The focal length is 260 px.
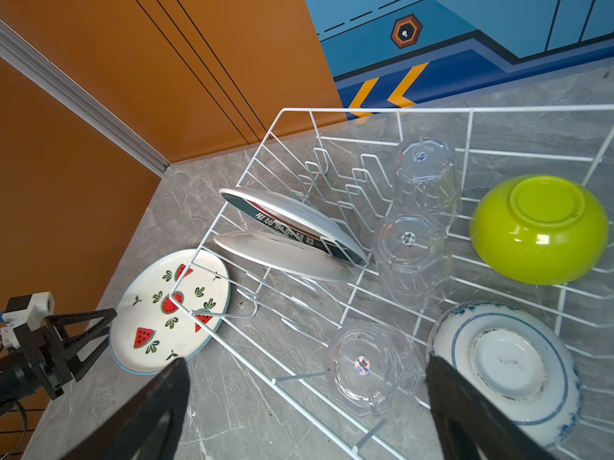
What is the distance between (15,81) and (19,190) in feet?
0.730

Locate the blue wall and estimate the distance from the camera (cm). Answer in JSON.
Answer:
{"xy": [545, 23], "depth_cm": 36.0}

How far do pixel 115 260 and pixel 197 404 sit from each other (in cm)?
49.3

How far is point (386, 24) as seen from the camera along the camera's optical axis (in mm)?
397

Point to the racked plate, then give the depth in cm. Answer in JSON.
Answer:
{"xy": [286, 227], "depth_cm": 26.5}

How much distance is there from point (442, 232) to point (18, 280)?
0.796 m

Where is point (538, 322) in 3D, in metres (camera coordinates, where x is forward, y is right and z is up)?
(0.221, 0.197, -0.073)

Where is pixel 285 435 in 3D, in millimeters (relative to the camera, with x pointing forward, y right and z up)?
(324, -27, -236)

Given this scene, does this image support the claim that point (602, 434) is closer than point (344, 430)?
Yes

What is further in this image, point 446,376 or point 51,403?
point 51,403

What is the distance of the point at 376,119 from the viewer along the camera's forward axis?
512mm

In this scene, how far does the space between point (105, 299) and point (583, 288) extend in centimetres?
84.8

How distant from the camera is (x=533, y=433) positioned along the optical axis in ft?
0.628

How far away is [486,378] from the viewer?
0.206 m

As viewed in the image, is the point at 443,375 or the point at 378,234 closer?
the point at 443,375

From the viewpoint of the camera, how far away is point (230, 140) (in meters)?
0.687

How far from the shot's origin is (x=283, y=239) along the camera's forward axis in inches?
10.65

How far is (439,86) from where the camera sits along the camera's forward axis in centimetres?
46.1

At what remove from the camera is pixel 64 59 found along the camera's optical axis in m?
0.561
